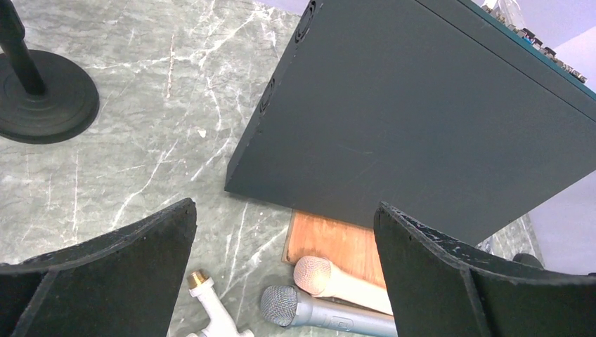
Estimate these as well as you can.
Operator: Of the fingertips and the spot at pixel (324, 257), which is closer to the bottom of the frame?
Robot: the spot at pixel (324, 257)
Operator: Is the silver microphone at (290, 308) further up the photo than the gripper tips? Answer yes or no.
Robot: no
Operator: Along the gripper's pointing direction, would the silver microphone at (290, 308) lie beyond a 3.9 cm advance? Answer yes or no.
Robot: no
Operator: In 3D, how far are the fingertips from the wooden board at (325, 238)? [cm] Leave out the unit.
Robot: 30
